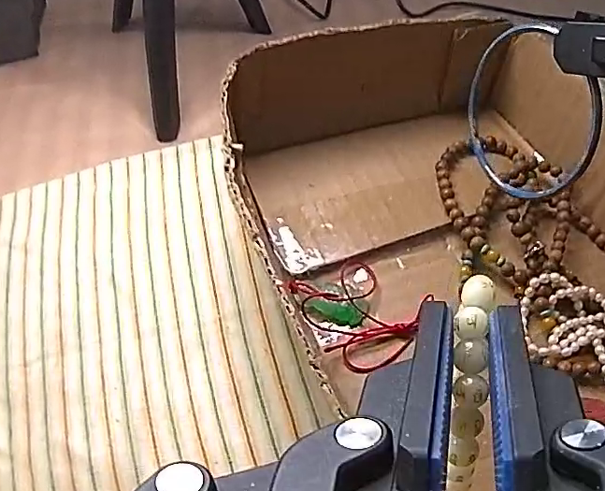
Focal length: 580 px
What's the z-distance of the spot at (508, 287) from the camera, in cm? around 25.0 cm
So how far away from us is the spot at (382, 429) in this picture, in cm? around 8.1 cm
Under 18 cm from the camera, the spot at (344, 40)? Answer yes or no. no
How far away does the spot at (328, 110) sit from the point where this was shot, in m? around 0.296 m
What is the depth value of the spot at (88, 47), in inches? around 15.0 in
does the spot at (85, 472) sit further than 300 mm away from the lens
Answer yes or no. no
